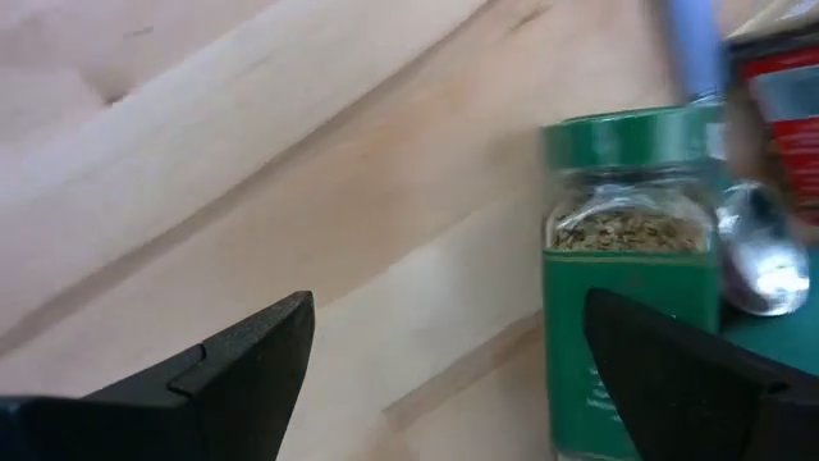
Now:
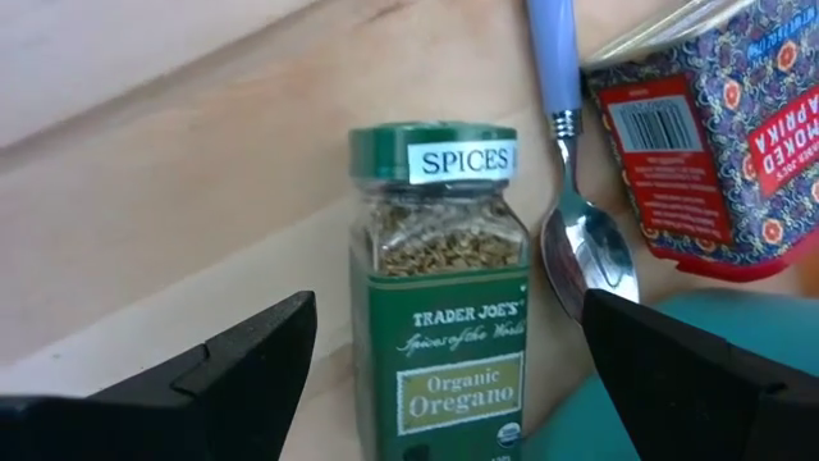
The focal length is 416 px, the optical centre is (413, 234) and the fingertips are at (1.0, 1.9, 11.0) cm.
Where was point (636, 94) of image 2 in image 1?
[792, 62]
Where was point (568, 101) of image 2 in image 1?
[710, 76]
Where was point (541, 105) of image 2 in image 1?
[681, 83]
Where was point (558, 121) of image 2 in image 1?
[701, 95]
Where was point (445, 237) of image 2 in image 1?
[630, 218]
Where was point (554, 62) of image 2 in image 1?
[696, 41]
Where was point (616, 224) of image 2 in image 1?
[771, 197]
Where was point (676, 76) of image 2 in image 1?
out of view
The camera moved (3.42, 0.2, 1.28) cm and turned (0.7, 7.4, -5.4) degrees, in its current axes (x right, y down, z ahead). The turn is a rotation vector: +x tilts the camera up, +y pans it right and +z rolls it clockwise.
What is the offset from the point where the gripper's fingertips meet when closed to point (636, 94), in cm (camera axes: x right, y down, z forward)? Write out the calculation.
Same point in image 1: (792, 62)
Lens distortion: small
Without the rotation = (792, 62) rotated by (-0.7, -7.4, 5.4) degrees = (715, 115)
Parallax in x = 715 − 636 = 79 px
Pixels from centre = 715 − 413 = 302 px
Depth = (focal length × move right − pixels from centre × move ahead) / parallax = (416 × 3.42 − 302 × 1.28) / 79 = (1422.72 − 386.56) / 79 = 1036.16 / 79 = 13.1 cm
Right of the camera = (x − centre x) × depth / focal length = (636 − 413) × 13.1 / 416 = 7.0 cm
Down from the camera = (y − centre y) × depth / focal length = (94 − 234) × 13.1 / 416 = -4.4 cm
From the fingertips = (right, down, depth) − fingertips = (7.0, -4.4, 13.1) − (1.0, 1.9, 11.0) = (6.0, -6.3, 2.1) cm
Between the fingers? no
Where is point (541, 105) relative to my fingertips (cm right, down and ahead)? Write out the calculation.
Same point in image 1: (681, 83)
Lens distortion: small
Without the rotation = (681, 83) rotated by (-0.7, -7.4, 5.4) degrees = (621, 121)
Parallax in x = 621 − 541 = 80 px
Pixels from centre = 621 − 413 = 208 px
Depth = (focal length × move right − pixels from centre × move ahead) / parallax = (416 × 3.42 − 208 × 1.28) / 80 = (1422.72 − 266.24) / 80 = 1156.48 / 80 = 14.5 cm
Right of the camera = (x − centre x) × depth / focal length = (541 − 413) × 14.5 / 416 = 4.5 cm
Down from the camera = (y − centre y) × depth / focal length = (105 − 234) × 14.5 / 416 = -4.5 cm
From the fingertips = (right, down, depth) − fingertips = (4.5, -4.5, 14.5) − (1.0, 1.9, 11.0) = (3.5, -6.4, 3.5) cm
Between the fingers? no
